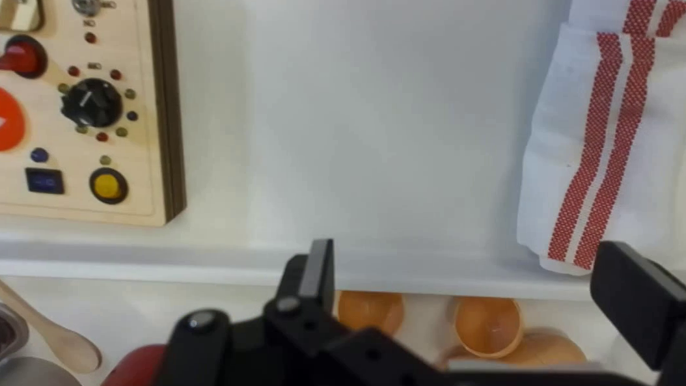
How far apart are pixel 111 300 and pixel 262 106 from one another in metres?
0.186

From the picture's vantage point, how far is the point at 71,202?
299 millimetres

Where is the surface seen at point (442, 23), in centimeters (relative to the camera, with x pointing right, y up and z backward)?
(5.6, 9.6, -26.8)

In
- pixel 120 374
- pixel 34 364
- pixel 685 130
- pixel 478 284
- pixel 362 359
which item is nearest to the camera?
pixel 362 359

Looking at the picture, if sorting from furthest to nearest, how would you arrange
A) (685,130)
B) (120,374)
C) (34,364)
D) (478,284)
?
(34,364) → (120,374) → (478,284) → (685,130)

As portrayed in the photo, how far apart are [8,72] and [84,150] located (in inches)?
2.13

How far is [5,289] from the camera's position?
36.0 centimetres

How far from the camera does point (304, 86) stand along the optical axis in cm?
28.8

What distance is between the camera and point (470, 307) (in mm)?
315

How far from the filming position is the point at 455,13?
10.45 inches

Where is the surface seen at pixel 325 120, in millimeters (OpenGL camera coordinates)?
(-11, 44, -293)

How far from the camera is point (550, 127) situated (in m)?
0.257

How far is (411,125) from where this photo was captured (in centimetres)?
28.8

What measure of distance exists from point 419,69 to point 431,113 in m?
0.027

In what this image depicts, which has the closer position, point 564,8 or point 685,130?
point 685,130

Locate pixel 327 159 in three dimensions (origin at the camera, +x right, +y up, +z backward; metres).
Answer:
(-0.009, 0.021, -0.301)

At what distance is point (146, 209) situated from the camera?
0.296m

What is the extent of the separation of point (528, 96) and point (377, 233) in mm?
126

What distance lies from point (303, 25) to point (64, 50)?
5.05 inches

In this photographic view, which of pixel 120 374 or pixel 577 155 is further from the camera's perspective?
pixel 120 374

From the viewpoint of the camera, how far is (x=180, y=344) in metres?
0.099

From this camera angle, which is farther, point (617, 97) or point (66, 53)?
point (66, 53)

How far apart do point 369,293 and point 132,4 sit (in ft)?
0.702
